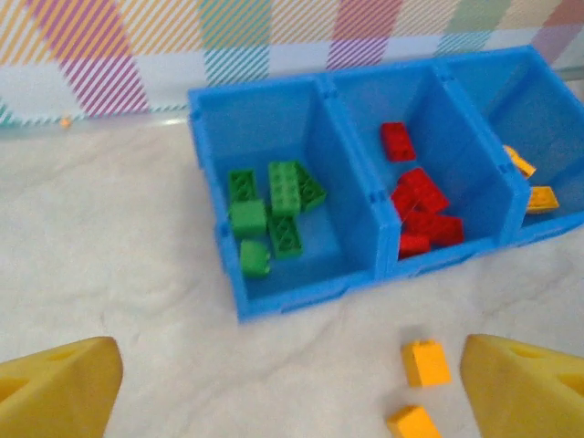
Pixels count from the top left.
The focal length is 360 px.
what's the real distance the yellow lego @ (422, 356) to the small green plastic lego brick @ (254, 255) That's roughly 20 centimetres.
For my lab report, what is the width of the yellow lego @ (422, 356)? 4 centimetres wide.
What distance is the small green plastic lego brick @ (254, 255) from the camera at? 39 centimetres from the camera.
